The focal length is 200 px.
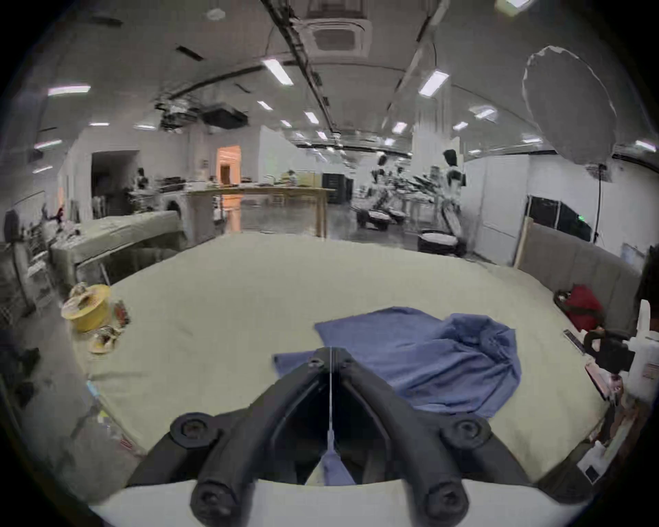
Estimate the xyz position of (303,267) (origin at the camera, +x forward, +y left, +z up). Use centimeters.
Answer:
(71.4, 9.5, -1.3)

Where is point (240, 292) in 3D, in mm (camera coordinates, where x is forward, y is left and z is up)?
(513, 254, -79)

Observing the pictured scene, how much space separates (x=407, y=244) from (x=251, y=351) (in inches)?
125.87

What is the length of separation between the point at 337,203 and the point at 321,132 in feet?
11.277

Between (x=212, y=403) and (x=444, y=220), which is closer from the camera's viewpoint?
(x=212, y=403)

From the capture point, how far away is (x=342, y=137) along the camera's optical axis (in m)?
7.642

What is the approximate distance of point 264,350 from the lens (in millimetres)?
328

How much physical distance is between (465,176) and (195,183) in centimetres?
352.9

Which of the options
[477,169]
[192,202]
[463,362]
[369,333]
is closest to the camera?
[463,362]

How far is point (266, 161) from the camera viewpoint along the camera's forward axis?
6597mm

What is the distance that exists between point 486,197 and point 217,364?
12.800 feet

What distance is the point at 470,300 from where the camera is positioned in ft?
1.818

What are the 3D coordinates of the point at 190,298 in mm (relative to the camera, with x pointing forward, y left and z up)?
(447, 384, -95)

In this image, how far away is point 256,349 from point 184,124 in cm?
887.0

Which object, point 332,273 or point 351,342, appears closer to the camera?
point 351,342

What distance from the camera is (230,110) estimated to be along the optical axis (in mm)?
4658

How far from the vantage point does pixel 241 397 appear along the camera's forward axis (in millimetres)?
226

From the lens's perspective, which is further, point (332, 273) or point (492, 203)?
point (492, 203)

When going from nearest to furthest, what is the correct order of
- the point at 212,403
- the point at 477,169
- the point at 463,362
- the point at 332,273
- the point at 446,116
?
the point at 212,403 → the point at 463,362 → the point at 332,273 → the point at 477,169 → the point at 446,116

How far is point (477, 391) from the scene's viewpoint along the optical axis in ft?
0.746

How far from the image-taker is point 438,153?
466.0 centimetres

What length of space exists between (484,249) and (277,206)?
639.7 centimetres

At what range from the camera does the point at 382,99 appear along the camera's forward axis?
5820 millimetres
